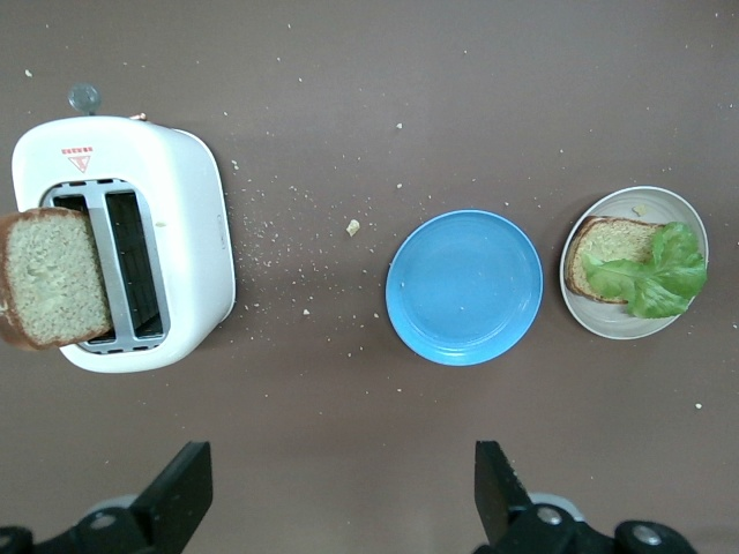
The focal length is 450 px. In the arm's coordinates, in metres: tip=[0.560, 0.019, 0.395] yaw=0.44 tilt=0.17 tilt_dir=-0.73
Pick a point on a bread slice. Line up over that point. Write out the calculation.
Bread slice: pixel (52, 289)
Going straight down, the gripper lands at: (343, 254)
Offset right in the image ≈ -0.219 m
Offset up in the image ≈ 0.019 m (measured parallel to the ground, though from here the point appears below the landing spot)
Image right, in the arm's axes = (cos(yaw), sin(yaw)) = (cos(0.44), sin(0.44)) = (0.905, 0.426)
Image up, in the arm's axes = (-sin(yaw), cos(yaw)) = (-0.426, 0.905)
Move = offset right · image right + offset up · image up = -0.219 · (0.905, 0.426) + 0.019 · (-0.426, 0.905) = (-0.206, -0.076) m
New position = tip + move = (0.560, 0.019) + (-0.206, -0.076) = (0.354, -0.057) m
Distance to move = √((-0.206)² + (-0.076)²) = 0.220 m
Lined up already (within 0.02 m)? 0.220 ≥ 0.02, so no
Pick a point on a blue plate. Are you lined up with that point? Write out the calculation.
Blue plate: pixel (463, 293)
Going straight down, the gripper lands at: (343, 254)
Offset right in the image ≈ 0.151 m
Offset up in the image ≈ -0.055 m
Image right, in the arm's axes = (cos(yaw), sin(yaw)) = (cos(0.44), sin(0.44)) = (0.905, 0.426)
Image up, in the arm's axes = (-sin(yaw), cos(yaw)) = (-0.426, 0.905)
Move = offset right · image right + offset up · image up = 0.151 · (0.905, 0.426) + (-0.055) · (-0.426, 0.905) = (0.160, 0.015) m
New position = tip + move = (0.560, 0.019) + (0.160, 0.015) = (0.720, 0.034) m
Distance to move = √(0.160² + 0.015²) = 0.161 m
Lined up (within 0.02 m)? 0.161 ≥ 0.02, so no
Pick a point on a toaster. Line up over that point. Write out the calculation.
Toaster: pixel (144, 179)
Going straight down, the gripper lands at: (343, 254)
Offset right in the image ≈ -0.160 m
Offset up in the image ≈ 0.097 m
Image right, in the arm's axes = (cos(yaw), sin(yaw)) = (cos(0.44), sin(0.44)) = (0.905, 0.426)
Image up, in the arm's axes = (-sin(yaw), cos(yaw)) = (-0.426, 0.905)
Move = offset right · image right + offset up · image up = -0.160 · (0.905, 0.426) + 0.097 · (-0.426, 0.905) = (-0.186, 0.020) m
New position = tip + move = (0.560, 0.019) + (-0.186, 0.020) = (0.374, 0.039) m
Distance to move = √((-0.186)² + 0.020²) = 0.187 m
Lined up already (within 0.02 m)? 0.187 ≥ 0.02, so no
